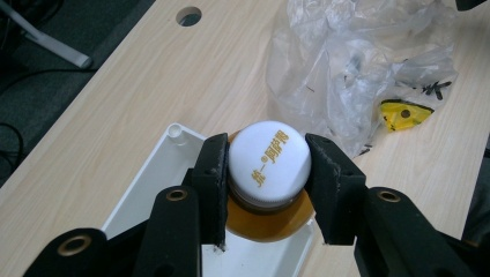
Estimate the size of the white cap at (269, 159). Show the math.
Physical size ≈ 3.2 cm
Opposite edges: (269, 121), (269, 208)
Size in pixels = 208 - 121 = 87 px
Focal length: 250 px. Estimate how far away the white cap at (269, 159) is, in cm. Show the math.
Depth = focal length · physical size / size in pixels = 250 · 3.2 / 87 = 9.2 cm
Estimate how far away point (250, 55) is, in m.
0.427
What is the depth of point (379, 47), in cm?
40.6
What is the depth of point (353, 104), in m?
0.310
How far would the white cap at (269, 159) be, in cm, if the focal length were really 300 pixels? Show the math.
Depth = focal length · physical size / size in pixels = 300 · 3.2 / 87 = 11.0 cm
